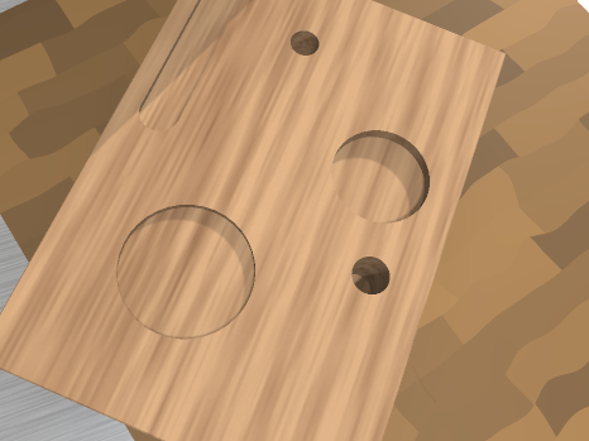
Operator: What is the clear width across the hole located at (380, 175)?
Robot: 39 mm
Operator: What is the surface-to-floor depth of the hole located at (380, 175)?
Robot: 6 mm
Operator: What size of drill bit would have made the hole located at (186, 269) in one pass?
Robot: 49 mm
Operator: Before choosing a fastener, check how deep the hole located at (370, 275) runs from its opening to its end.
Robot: 28 mm
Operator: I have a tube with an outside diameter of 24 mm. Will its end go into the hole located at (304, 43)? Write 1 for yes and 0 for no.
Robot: 0
